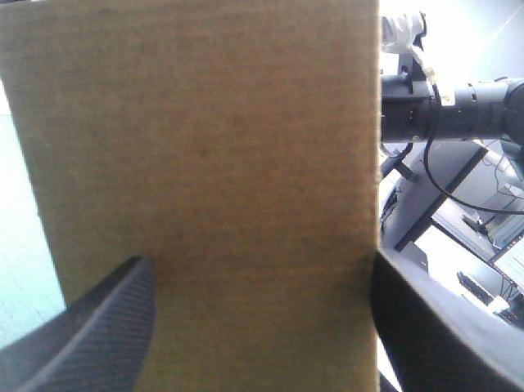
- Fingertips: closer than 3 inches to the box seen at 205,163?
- Yes
